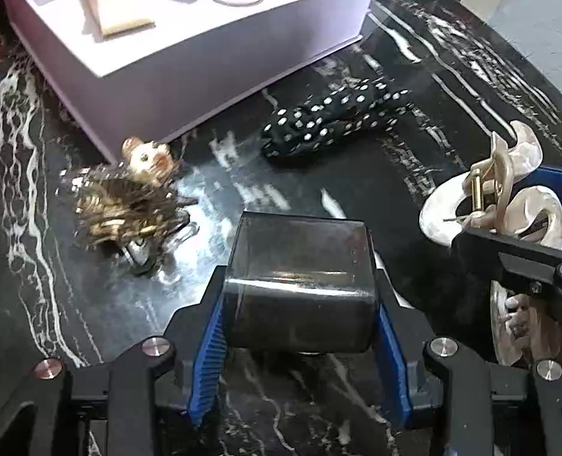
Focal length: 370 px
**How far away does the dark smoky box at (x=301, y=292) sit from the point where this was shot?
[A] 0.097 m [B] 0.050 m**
A

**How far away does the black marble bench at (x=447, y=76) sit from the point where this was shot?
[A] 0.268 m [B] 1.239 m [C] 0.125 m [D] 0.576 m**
A

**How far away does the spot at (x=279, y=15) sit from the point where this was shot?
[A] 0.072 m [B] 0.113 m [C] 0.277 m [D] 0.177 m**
D

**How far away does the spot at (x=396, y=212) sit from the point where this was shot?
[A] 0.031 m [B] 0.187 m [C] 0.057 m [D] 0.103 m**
B

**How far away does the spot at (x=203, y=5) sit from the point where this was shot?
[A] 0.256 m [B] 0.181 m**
A

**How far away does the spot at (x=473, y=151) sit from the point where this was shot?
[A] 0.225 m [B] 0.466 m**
A

